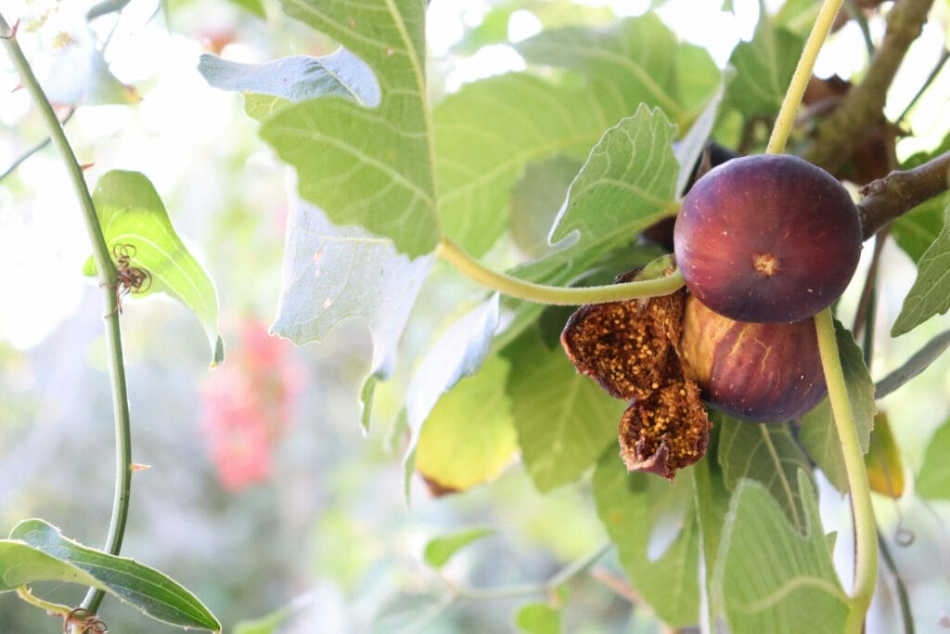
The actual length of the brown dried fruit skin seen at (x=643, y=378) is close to 0.052 m.
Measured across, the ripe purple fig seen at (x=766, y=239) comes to 0.044 m.
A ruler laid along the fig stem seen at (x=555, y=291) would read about 0.059 m.
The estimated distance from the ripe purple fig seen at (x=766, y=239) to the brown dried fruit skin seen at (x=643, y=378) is 0.057 m.
